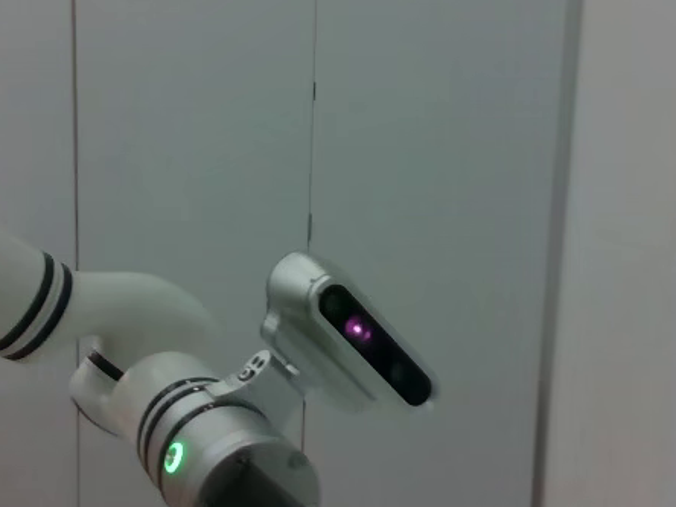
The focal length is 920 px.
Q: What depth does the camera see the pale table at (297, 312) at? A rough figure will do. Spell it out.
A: no pale table visible
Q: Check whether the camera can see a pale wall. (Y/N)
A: Y
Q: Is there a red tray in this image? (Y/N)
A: N
